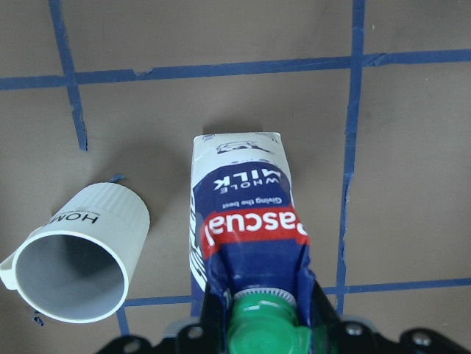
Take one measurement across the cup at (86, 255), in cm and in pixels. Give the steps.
Actual span ≈ 8.0 cm
Edge pixels: (50, 219), (126, 295)
Apparent span = √((126 - 50)² + (295 - 219)²) = 107 px
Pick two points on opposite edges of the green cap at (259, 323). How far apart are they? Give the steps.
Actual span ≈ 2.7 cm
Edge pixels: (229, 323), (297, 323)
Apparent span = 297 - 229 = 68 px
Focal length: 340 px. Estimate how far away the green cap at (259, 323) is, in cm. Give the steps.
Distance = focal length × actual span / apparent span = 340 × 2.7 / 68 = 13.5 cm
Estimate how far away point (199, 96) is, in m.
0.297
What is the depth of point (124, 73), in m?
0.289
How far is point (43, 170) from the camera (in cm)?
31.8
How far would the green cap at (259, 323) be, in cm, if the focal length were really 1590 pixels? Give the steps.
Distance = focal length × actual span / apparent span = 1590 × 2.7 / 68 = 63.1 cm
